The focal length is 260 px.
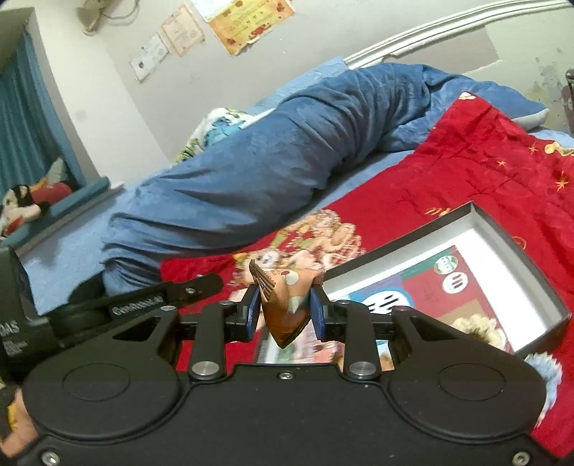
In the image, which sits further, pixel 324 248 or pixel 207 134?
pixel 207 134

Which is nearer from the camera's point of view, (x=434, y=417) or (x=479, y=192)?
(x=434, y=417)

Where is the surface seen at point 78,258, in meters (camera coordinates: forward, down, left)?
(0.827, 0.134, 0.824)

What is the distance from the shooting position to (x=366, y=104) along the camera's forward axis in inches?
25.99

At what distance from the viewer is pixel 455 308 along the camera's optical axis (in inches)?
8.90

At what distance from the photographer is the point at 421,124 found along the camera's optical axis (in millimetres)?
641

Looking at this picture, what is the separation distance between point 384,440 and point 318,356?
11.11 inches

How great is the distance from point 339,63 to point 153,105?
104.9 centimetres

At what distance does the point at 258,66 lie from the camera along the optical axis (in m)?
1.09

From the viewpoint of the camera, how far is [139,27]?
1.08m

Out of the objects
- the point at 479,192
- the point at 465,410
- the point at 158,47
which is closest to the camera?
the point at 465,410

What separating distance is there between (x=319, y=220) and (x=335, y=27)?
3.046 ft

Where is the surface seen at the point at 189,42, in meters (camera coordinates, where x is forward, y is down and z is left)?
(1.087, -0.954, 0.498)

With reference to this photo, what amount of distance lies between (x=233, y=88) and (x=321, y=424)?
136.4cm

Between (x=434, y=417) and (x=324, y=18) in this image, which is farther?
(x=324, y=18)

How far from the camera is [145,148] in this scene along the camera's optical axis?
1322 mm

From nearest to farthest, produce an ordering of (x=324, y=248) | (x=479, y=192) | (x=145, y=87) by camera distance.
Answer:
1. (x=479, y=192)
2. (x=324, y=248)
3. (x=145, y=87)

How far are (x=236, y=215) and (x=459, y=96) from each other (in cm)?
68.5

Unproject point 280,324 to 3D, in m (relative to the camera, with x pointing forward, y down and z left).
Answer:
(0.127, 0.049, 0.003)

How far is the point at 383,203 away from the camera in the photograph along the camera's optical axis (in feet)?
1.68

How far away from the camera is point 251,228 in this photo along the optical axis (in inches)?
28.42

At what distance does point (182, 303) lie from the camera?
0.17 m

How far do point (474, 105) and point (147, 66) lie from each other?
5.166 ft
